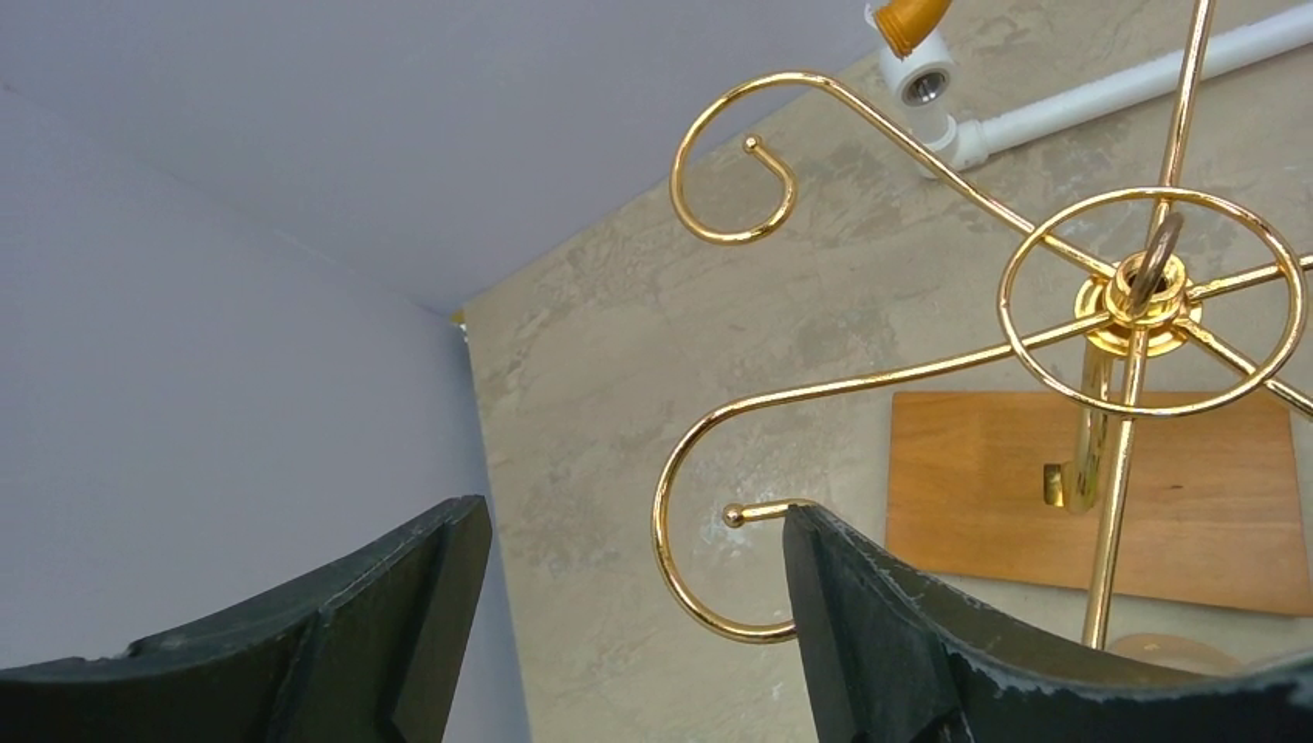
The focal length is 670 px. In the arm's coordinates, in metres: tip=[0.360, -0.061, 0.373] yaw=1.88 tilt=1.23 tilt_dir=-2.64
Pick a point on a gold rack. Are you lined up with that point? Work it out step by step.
Gold rack: pixel (1137, 318)
Spot straight below the gripper: (904, 572)
Gap right in the image ~ 0.106 m
Gap up in the image ~ 0.035 m
Image right, in the arm's axes = (cos(yaw), sin(yaw)) = (cos(1.88), sin(1.88)) = (-0.304, 0.953)
Image up, in the arm's axes = (-sin(yaw), cos(yaw)) = (-0.953, -0.304)
Move = gap right * image right + gap up * image up = 0.106 * (-0.304, 0.953) + 0.035 * (-0.953, -0.304) = (-0.066, 0.090) m
New position = tip + move = (0.360, -0.061) + (-0.066, 0.090) = (0.294, 0.029) m
Length of the move = sqrt((-0.066)**2 + 0.090**2) = 0.112 m
Lined up (within 0.02 m)? 0.112 >= 0.02, so no
